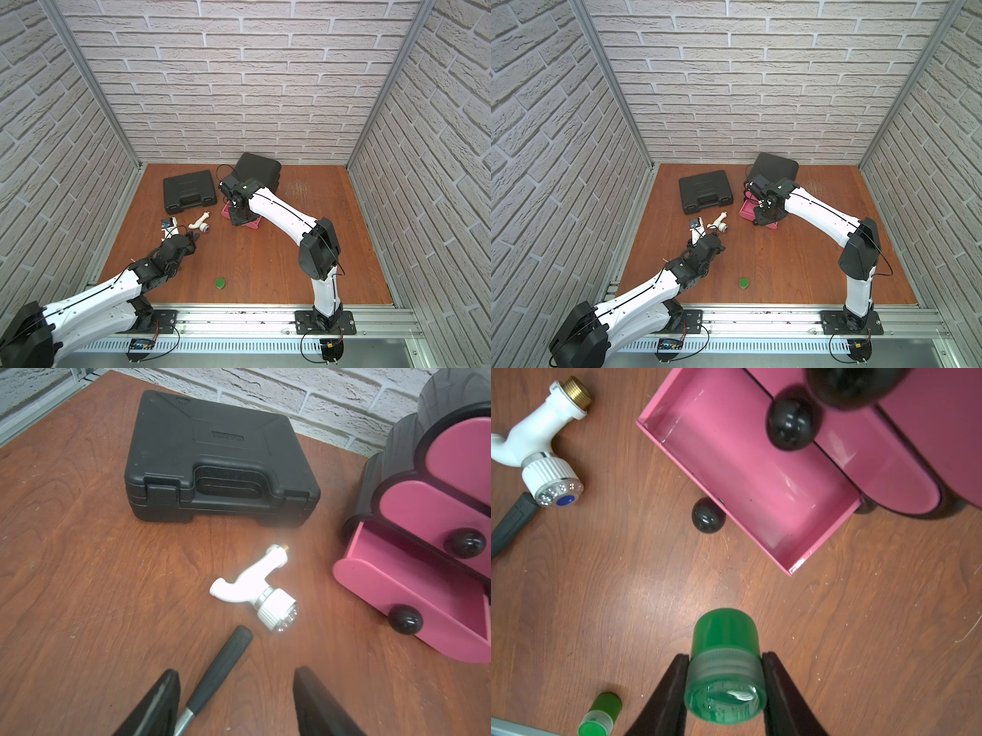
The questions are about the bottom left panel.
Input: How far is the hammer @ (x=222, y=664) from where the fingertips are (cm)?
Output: 9.5 centimetres.
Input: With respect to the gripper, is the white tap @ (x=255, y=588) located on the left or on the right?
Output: Going by the photo, right.
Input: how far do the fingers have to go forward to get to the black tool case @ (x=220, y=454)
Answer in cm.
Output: Roughly 21.6 centimetres ahead of the tips.
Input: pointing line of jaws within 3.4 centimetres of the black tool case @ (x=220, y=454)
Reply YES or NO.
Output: NO
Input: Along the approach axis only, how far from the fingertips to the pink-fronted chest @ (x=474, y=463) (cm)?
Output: 13.2 centimetres more.
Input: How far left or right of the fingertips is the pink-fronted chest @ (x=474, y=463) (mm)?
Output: My estimate is 206 millimetres to the right.
